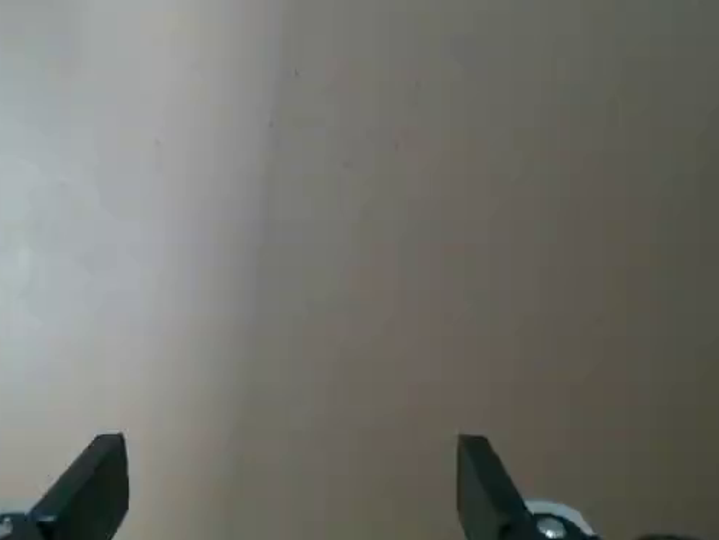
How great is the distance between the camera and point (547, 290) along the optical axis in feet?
1.934

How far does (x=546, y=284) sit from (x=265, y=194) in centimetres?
30.2

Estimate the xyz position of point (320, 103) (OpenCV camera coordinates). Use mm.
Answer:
(-39, -164, 544)

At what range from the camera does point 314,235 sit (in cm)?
57.1

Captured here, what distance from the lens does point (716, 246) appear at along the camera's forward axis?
0.584 m

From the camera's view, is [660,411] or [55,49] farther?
[660,411]

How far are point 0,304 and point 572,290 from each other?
1.976 feet

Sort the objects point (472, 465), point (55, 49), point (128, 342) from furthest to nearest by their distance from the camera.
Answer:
point (128, 342)
point (55, 49)
point (472, 465)

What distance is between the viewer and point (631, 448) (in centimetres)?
62.8

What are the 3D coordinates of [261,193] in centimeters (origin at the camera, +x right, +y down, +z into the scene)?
(-10.0, -7.8, 56.1)

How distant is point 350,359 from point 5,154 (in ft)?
1.362

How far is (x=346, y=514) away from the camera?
2.091 feet

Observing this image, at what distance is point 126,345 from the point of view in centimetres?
59.0

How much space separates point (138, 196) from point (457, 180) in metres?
0.325

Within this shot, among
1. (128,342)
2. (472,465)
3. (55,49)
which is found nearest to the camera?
(472,465)

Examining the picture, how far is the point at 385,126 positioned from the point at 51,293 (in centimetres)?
39.0

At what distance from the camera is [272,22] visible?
0.527 meters

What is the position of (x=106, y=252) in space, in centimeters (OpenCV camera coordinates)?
(-26.4, -1.8, 56.9)

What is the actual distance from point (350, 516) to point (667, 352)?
384mm

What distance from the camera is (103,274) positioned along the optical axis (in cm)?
57.3

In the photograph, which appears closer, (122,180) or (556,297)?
(122,180)

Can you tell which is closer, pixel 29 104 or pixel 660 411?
pixel 29 104

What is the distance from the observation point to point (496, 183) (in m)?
0.565
